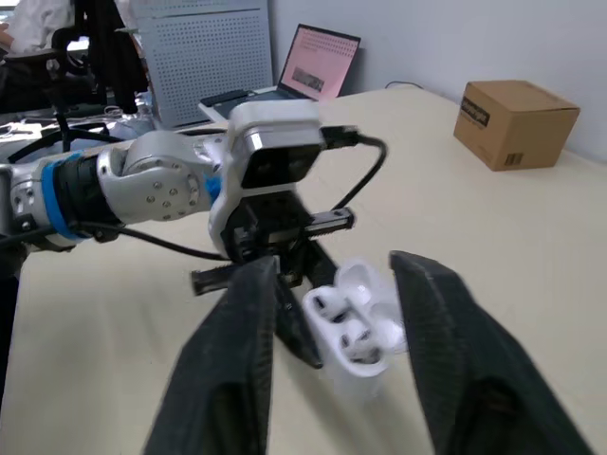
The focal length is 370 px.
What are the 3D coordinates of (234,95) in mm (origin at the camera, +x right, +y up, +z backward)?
(-216, 409, -1151)

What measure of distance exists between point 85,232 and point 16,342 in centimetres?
13.5

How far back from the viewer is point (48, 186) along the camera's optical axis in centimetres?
25.0

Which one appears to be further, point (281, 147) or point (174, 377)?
point (281, 147)

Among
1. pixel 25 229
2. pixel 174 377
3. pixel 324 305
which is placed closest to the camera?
pixel 174 377

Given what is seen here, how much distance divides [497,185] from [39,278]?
580 mm

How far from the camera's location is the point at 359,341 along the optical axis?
0.532 ft

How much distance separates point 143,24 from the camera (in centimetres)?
120.6

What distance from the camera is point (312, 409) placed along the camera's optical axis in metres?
0.273

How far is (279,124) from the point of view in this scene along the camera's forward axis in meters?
0.191

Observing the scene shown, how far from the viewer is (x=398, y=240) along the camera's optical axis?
43.0 cm

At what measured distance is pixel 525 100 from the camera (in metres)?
0.532

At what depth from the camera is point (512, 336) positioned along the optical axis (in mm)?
65

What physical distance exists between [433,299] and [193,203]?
0.771 ft

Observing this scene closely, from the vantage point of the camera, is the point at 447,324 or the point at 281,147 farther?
the point at 281,147

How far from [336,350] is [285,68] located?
127.2cm

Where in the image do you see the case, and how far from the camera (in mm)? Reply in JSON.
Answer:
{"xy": [352, 320], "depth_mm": 170}

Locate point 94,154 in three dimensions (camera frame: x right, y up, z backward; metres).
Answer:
(-0.150, 0.052, -0.264)
